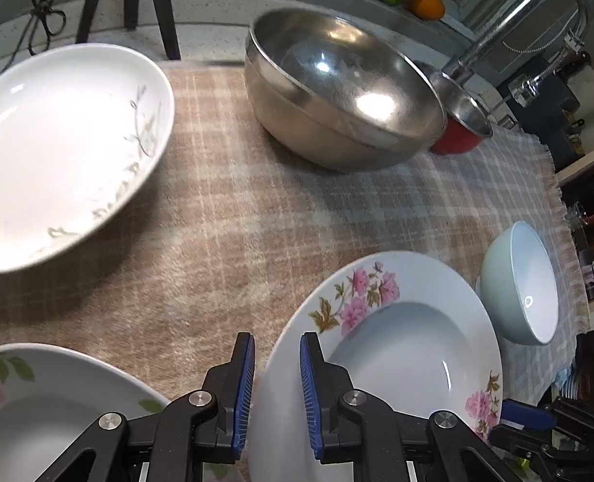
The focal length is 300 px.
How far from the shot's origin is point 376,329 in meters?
0.163

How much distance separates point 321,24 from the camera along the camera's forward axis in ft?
0.624

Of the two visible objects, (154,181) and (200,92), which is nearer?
(154,181)

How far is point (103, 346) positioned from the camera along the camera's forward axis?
0.117 metres

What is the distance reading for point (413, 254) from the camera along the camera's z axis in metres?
0.175

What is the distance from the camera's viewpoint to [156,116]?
154mm

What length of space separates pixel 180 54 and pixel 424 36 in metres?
0.402

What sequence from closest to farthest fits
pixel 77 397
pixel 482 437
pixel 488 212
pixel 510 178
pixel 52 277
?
1. pixel 77 397
2. pixel 52 277
3. pixel 482 437
4. pixel 488 212
5. pixel 510 178

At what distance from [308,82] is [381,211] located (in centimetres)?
10.9

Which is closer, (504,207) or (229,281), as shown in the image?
(229,281)

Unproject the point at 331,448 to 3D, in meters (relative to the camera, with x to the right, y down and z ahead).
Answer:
(0.010, 0.052, 0.062)

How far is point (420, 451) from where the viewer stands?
61mm

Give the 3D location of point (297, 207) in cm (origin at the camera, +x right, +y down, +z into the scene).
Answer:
(0.1, -2.1, 18.6)

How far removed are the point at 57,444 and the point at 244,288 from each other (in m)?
0.135

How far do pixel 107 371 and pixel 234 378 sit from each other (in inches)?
2.08

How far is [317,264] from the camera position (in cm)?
17.7

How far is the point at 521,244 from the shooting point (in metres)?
0.224

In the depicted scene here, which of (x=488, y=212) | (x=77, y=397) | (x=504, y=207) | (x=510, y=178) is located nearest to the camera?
(x=77, y=397)

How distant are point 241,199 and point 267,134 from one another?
6.1 centimetres

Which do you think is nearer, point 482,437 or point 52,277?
point 52,277

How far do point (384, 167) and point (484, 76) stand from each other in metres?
0.603

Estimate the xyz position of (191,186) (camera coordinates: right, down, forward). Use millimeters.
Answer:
(-61, -33, 165)

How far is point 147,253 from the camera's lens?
0.141m
